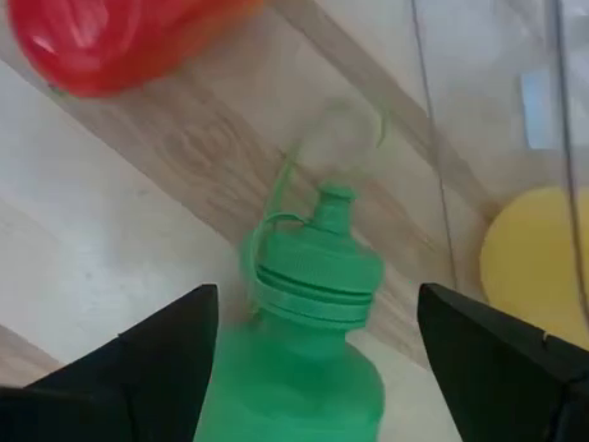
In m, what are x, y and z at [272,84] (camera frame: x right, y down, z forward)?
(-0.010, -0.061, 0.186)

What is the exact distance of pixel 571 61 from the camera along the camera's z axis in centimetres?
21.6

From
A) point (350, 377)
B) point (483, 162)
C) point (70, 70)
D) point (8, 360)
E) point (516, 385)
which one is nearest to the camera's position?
point (516, 385)

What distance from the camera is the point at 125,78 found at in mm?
138

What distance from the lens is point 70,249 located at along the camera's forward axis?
0.18m

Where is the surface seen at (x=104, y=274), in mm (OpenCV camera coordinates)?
(-84, 23, 180)

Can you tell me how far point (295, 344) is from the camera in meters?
0.15

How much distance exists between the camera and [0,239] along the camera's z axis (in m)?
0.17

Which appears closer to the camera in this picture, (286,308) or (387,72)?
(286,308)

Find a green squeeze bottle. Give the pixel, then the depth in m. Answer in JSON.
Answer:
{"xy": [297, 365], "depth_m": 0.145}

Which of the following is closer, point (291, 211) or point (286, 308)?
point (286, 308)

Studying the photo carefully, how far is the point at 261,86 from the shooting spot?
0.18 meters

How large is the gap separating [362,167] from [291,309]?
86 millimetres

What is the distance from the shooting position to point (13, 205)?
0.555ft

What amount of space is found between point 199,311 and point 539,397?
63mm

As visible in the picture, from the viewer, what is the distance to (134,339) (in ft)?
0.23

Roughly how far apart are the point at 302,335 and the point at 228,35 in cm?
12.9

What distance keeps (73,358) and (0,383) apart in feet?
0.11
